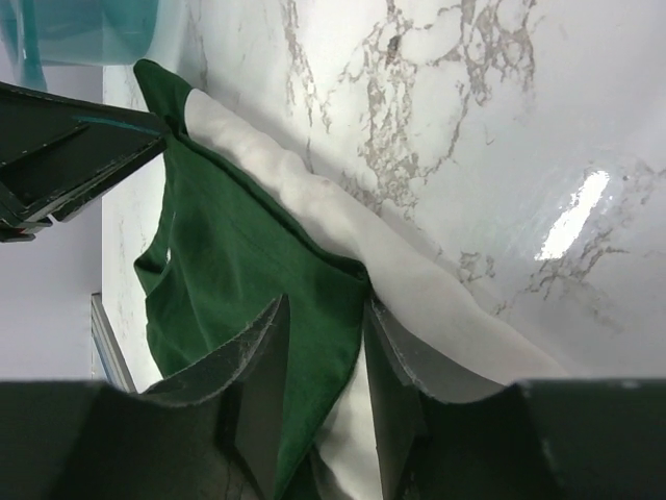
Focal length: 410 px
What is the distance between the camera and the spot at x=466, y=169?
123 millimeters.
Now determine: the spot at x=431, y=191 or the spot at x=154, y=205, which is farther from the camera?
The spot at x=154, y=205.
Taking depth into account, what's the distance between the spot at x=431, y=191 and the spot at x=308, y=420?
108 millimeters.
